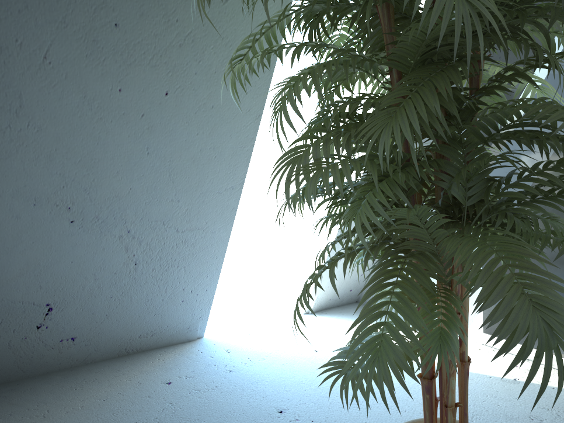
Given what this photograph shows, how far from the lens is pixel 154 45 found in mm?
1700

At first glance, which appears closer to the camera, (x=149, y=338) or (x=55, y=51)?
(x=55, y=51)

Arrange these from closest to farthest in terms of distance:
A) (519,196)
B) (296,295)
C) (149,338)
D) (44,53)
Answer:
(519,196)
(44,53)
(149,338)
(296,295)

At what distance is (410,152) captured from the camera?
3.86ft

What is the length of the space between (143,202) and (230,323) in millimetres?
1264

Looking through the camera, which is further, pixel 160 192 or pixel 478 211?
pixel 160 192

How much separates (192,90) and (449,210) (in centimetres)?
110

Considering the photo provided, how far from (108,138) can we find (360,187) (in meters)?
1.09

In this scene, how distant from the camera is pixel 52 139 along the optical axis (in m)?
1.76

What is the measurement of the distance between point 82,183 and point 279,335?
146cm

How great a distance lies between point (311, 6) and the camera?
3.74 ft

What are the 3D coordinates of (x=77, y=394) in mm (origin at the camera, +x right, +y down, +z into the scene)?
(-900, 805, 2291)

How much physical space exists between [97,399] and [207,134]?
1229 millimetres

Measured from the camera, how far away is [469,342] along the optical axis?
2.65 meters

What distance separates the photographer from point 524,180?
1.01 meters

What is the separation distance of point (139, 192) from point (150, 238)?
0.27 metres

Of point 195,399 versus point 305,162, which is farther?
point 195,399

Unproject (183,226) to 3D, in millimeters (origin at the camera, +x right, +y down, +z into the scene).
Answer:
(-436, 66, 2302)

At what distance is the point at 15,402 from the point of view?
7.38ft

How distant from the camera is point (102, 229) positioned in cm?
211

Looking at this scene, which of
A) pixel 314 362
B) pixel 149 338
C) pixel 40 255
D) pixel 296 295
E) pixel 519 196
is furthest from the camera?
pixel 296 295

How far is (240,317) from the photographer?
10.5 ft

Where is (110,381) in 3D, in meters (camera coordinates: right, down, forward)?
(-0.79, 0.79, 2.42)
